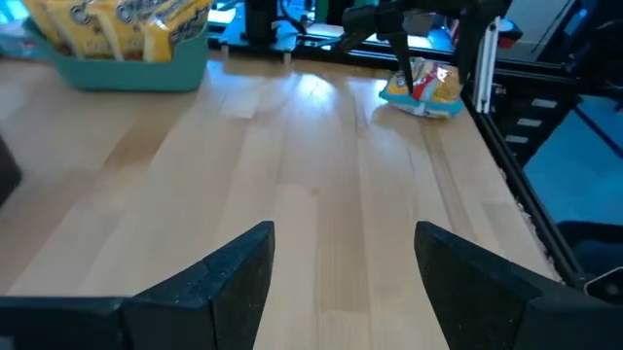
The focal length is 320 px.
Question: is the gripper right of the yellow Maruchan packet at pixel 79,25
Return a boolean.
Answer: true

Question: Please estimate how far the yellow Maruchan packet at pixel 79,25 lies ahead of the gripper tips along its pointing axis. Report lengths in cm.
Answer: 31.5 cm.

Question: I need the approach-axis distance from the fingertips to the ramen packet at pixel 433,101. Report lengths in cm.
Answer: Roughly 36.7 cm ahead of the tips.

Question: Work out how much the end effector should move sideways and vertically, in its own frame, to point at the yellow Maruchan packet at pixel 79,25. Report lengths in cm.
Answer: The sideways and vertical offset from the gripper's axis to the yellow Maruchan packet at pixel 79,25 is 29.3 cm to the left and 10.0 cm up.

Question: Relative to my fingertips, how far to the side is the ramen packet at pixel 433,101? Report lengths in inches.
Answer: Roughly 6.3 in to the right for the ramen packet at pixel 433,101.

